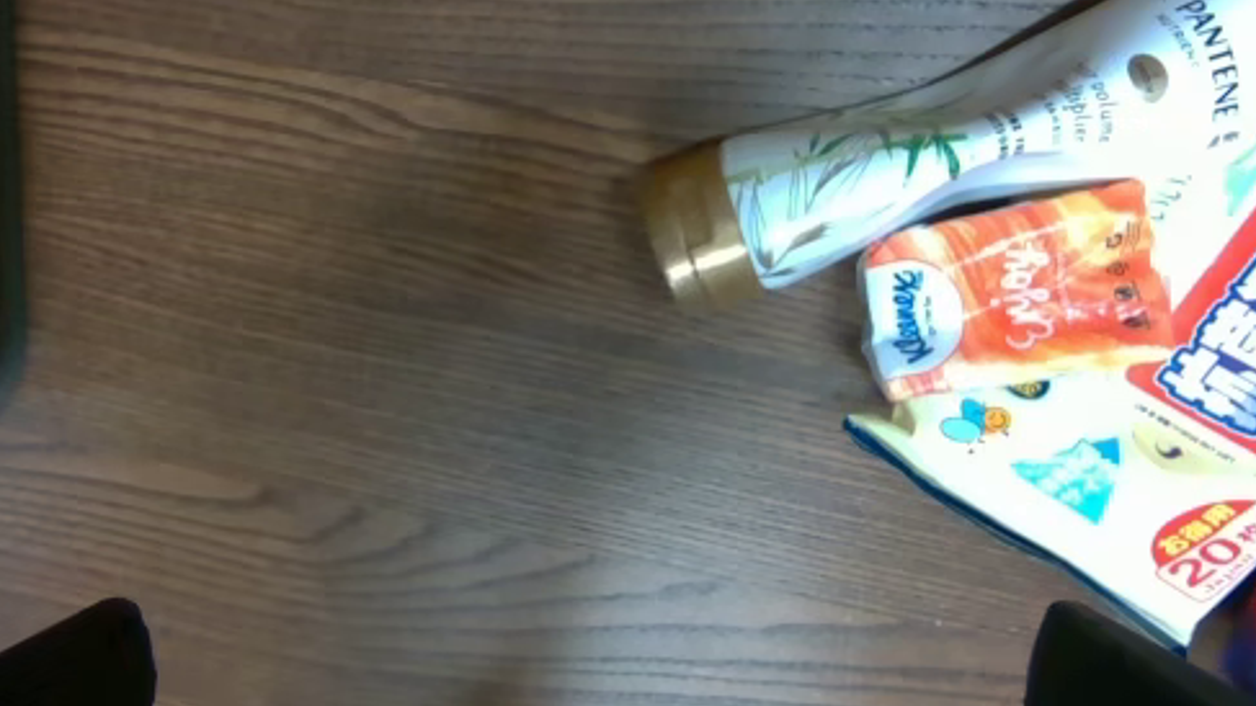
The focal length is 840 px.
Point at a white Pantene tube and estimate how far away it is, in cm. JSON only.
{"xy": [1228, 65], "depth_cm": 19.9}
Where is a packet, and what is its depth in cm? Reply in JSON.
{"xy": [1017, 295], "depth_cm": 23.3}
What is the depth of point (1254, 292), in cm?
23.0
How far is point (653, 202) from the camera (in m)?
0.24
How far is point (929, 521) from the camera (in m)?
0.30
